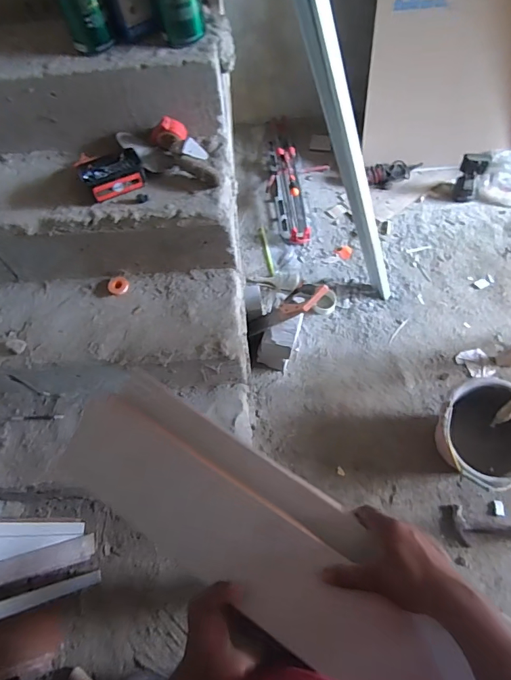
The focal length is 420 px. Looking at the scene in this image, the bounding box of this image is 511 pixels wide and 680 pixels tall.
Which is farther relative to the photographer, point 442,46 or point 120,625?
point 442,46

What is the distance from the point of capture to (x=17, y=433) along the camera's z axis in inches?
48.34

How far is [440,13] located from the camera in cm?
173.0

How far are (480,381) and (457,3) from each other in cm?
157.6

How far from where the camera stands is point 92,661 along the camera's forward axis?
3.854ft

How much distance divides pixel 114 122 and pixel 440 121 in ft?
5.52

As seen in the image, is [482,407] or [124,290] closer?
[124,290]

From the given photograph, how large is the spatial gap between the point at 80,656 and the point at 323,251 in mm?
1644

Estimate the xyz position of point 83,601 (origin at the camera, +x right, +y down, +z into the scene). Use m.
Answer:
(-0.503, 0.763, 1.223)

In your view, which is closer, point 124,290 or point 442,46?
point 124,290

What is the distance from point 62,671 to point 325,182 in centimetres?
213.0

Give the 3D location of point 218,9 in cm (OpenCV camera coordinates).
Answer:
(-9.6, -85.3, 104.9)

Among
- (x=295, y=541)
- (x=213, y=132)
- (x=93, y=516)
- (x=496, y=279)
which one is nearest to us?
(x=295, y=541)

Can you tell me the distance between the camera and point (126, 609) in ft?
4.04

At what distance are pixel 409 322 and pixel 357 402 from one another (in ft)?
1.33

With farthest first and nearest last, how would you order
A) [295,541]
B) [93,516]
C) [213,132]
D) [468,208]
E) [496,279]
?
[468,208] > [496,279] > [93,516] > [213,132] > [295,541]

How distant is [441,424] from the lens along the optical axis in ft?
4.05

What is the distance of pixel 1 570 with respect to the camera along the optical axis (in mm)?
1056

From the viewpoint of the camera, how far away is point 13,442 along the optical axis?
120.9 centimetres

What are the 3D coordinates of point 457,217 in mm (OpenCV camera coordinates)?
(936, -568, 1938)

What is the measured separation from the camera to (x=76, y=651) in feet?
3.90

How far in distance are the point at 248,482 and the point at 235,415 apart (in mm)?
698

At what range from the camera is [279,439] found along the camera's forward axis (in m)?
1.43
